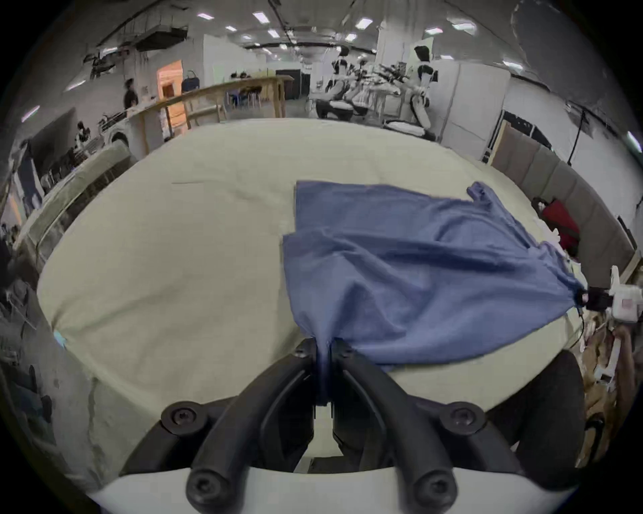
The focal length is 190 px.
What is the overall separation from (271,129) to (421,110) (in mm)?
2326

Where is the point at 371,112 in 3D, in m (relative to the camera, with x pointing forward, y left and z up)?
(3.590, -1.187, 3.491)

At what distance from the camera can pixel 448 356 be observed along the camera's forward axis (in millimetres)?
145

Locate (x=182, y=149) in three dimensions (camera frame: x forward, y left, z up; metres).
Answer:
(0.523, 0.536, 0.416)

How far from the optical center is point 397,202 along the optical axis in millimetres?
302

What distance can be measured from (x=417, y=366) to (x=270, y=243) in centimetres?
21.4

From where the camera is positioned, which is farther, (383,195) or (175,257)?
(383,195)

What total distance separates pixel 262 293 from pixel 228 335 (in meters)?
0.055

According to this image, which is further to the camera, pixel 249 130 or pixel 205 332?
pixel 249 130

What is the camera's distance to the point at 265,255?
8.64 inches

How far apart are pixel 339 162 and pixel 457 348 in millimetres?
428

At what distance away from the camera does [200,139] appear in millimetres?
597

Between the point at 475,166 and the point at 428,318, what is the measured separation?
1027mm

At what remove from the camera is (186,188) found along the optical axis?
31.8 cm

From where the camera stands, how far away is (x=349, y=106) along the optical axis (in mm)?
2803

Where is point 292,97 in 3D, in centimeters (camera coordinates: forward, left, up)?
(565.5, 115.2, 629.9)

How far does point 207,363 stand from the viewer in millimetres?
138

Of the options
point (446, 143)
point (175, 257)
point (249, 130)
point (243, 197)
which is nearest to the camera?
point (175, 257)

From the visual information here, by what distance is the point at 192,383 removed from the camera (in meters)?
0.123

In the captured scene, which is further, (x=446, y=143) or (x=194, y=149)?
(x=446, y=143)

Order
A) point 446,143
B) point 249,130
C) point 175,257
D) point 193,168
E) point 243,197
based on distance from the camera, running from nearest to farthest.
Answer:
1. point 175,257
2. point 243,197
3. point 193,168
4. point 249,130
5. point 446,143

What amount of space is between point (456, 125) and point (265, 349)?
12.038 feet

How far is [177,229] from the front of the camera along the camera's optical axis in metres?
0.239
